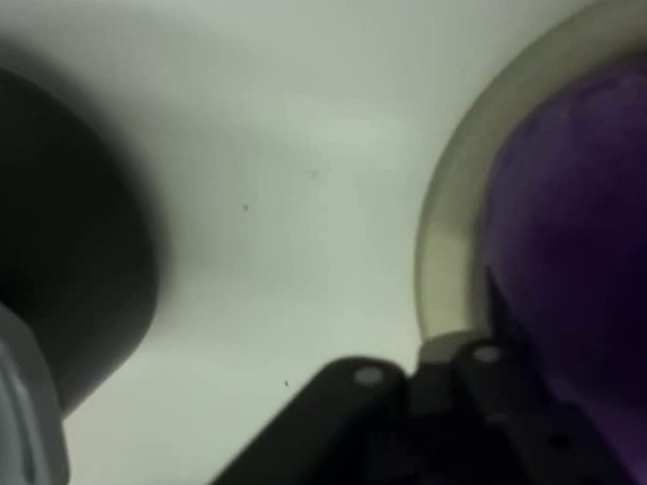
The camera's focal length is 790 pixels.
<question>In this picture, how far from the camera is the spot at pixel [563, 355] in m?</question>
<answer>Approximately 0.13 m</answer>
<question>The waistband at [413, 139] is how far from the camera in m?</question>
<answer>I can't find the waistband in this picture.</answer>
<question>depth from camera for the egg-shaped purple plushie at [645, 247]
Use m.</question>
<answer>Approximately 0.12 m</answer>
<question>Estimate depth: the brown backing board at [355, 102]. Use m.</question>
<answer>I don't see any brown backing board in this image.</answer>
